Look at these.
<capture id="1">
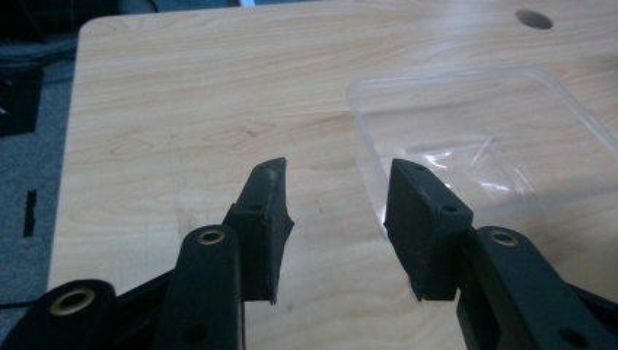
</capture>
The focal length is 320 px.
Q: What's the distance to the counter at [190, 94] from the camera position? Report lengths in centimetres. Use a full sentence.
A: In camera coordinates, the counter at [190, 94] has a depth of 28.9 centimetres.
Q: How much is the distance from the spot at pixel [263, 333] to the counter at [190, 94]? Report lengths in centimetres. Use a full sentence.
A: From the spot at pixel [263, 333] to the counter at [190, 94] it is 21.3 centimetres.
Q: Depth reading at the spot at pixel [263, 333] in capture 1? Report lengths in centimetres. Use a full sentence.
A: Along the camera's viewing axis, the spot at pixel [263, 333] in capture 1 is 18.4 centimetres out.
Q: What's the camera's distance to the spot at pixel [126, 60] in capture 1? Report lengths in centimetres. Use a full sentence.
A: In camera coordinates, the spot at pixel [126, 60] in capture 1 has a depth of 30.7 centimetres.
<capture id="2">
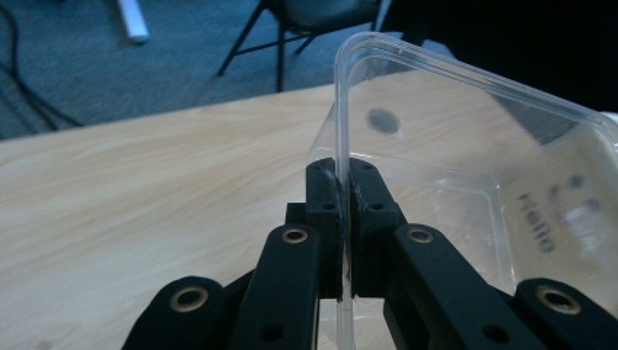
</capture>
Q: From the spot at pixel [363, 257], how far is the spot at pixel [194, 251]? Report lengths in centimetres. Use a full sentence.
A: The direct distance between the spot at pixel [363, 257] and the spot at pixel [194, 251] works out to 24.7 centimetres.
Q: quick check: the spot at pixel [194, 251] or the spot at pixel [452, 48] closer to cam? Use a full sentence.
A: Looking at the spot at pixel [194, 251] and the spot at pixel [452, 48], the camera sits closer to the spot at pixel [194, 251].
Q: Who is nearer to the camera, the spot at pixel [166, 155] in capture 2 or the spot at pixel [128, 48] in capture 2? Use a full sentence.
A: Between the spot at pixel [128, 48] in capture 2 and the spot at pixel [166, 155] in capture 2, the nearer to the camera turns out to be the spot at pixel [166, 155] in capture 2.
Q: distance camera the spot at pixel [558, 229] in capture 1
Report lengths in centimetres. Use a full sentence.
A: Measured from the camera, the spot at pixel [558, 229] in capture 1 is 24.0 centimetres away.
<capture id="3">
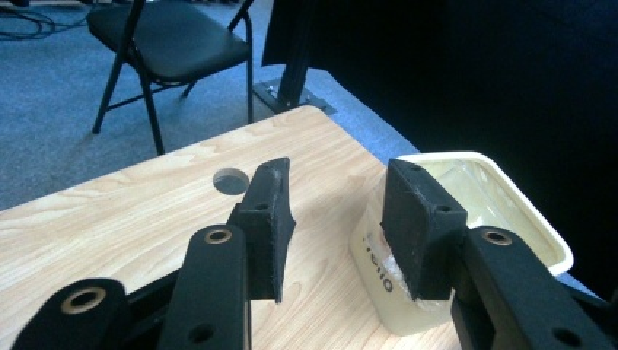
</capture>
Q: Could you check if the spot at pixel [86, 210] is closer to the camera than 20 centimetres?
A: no
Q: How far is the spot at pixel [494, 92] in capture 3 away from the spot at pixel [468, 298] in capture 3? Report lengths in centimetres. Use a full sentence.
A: The spot at pixel [494, 92] in capture 3 and the spot at pixel [468, 298] in capture 3 sit about 123.6 centimetres from each other.
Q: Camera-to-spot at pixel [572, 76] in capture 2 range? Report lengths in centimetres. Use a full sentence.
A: The depth at the spot at pixel [572, 76] in capture 2 is 111.3 centimetres.
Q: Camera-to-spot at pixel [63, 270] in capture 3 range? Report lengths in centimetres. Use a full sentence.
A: The depth at the spot at pixel [63, 270] in capture 3 is 31.0 centimetres.
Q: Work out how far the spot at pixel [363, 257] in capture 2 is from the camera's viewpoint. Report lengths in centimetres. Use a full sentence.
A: In camera coordinates, the spot at pixel [363, 257] in capture 2 has a depth of 8.2 centimetres.
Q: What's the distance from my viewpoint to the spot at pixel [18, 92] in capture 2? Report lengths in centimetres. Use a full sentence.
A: The range from the camera to the spot at pixel [18, 92] in capture 2 is 107.7 centimetres.
